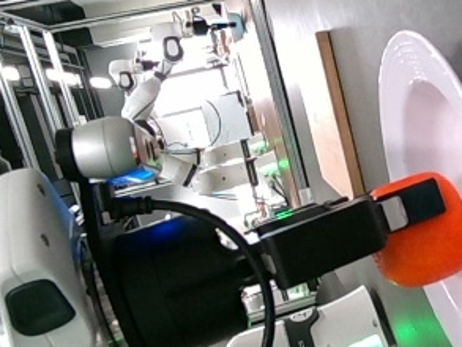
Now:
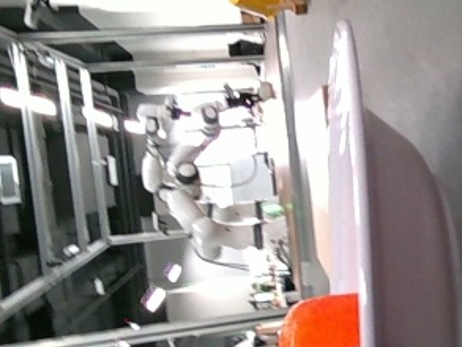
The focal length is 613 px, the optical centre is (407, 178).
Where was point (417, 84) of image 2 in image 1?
hidden
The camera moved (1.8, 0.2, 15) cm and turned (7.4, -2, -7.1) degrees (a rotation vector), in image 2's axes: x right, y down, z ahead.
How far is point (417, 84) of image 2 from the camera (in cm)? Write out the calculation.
Match in image 1: hidden, so can't triangulate
Depth by eye: about 33.1 cm
